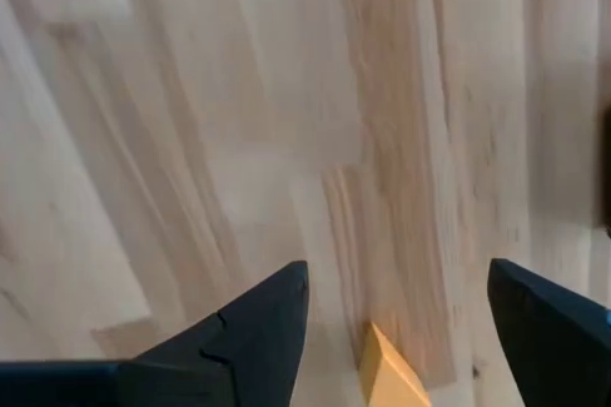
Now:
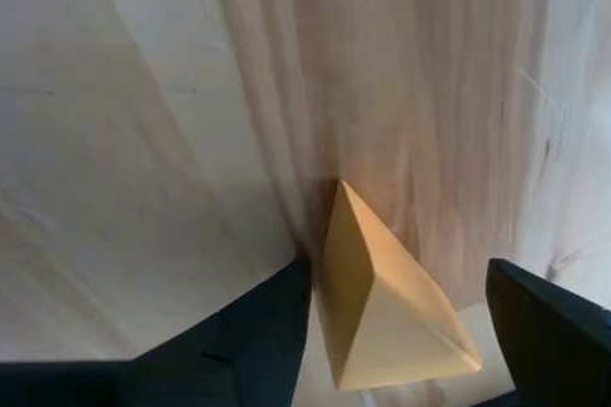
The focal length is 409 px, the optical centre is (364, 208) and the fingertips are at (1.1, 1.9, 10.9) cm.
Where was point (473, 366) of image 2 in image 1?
[428, 405]
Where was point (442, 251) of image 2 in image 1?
[416, 357]
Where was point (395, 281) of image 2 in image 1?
[392, 361]
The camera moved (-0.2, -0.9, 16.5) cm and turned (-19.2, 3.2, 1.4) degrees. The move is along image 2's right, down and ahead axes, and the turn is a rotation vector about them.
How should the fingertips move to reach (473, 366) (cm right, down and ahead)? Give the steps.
Match in image 1: (428, 405)
Lens distortion: small
Without the rotation = (428, 405) rotated by (19.2, -3.2, -1.4) degrees = (403, 253)
Disparity in y = 253 − 366 = -113 px
Pixels from centre = 253 − 208 = 45 px
Depth = (focal length × move down − pixels from centre × move ahead) / disparity = (409 × (-0.9) − 45 × 16.5) / (-113) = (-368.1 − 742.5) / (-113) = -1110.6 / (-113) = 9.8 cm
Right of the camera = (x − centre x) × depth / focal length = (473 − 364) × 9.8 / 409 = 2.6 cm
Down from the camera = (y − centre y) × depth / focal length = (366 − 208) × 9.8 / 409 = 3.8 cm
Offset = (right, down, depth) − fingertips = (2.6, 3.8, 9.8) − (1.1, 1.9, 10.9) = (1.5, 1.9, -1.1) cm
Between the fingers? maybe
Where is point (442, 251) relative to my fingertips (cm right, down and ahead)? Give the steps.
Match in image 1: (416, 357)
Lens distortion: small
Without the rotation = (416, 357) rotated by (19.2, -3.2, -1.4) degrees = (392, 212)
Disparity in x = 392 − 442 = -50 px
Pixels from centre = 392 − 364 = 28 px
Depth = (focal length × move right − pixels from centre × move ahead) / disparity = (409 × (-0.2) − 28 × 16.5) / (-50) = (-81.8 − 462) / (-50) = -543.8 / (-50) = 10.9 cm
Right of the camera = (x − centre x) × depth / focal length = (442 − 364) × 10.9 / 409 = 2.1 cm
Down from the camera = (y − centre y) × depth / focal length = (251 − 208) × 10.9 / 409 = 1.1 cm
Offset = (right, down, depth) − fingertips = (2.1, 1.1, 10.9) − (1.1, 1.9, 10.9) = (1.0, -0.8, 0.0) cm
Between the fingers? yes
